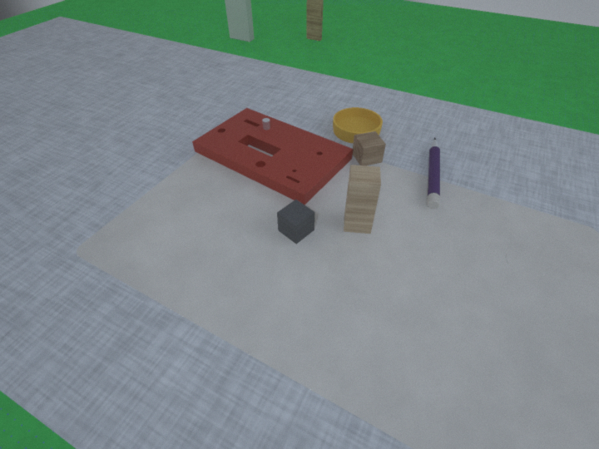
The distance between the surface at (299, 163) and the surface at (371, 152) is 9.8 cm.
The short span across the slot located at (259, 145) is 2.2 cm.
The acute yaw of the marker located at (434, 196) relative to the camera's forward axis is 15°.
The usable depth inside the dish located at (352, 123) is 1.4 cm.
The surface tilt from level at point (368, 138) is 0°.
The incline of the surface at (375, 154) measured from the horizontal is 90°.
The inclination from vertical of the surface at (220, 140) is 90°.
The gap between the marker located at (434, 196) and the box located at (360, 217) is 7.2 cm.
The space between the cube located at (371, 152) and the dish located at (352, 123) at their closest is 1.7 cm.
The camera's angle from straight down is 43°.
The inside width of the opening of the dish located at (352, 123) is 6.9 cm.
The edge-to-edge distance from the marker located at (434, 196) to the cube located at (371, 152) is 6.1 cm.
